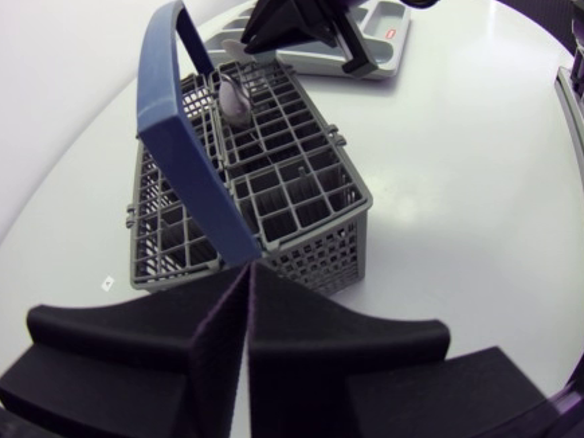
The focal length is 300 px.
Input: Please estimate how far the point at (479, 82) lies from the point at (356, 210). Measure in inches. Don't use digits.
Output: Fifteen inches
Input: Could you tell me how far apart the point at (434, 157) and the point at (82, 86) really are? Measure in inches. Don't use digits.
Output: Twenty-seven inches
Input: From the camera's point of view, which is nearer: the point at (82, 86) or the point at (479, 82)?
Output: The point at (479, 82)
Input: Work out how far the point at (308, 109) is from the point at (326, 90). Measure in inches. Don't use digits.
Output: Nine inches
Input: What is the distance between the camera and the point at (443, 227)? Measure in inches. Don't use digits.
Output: Ten inches
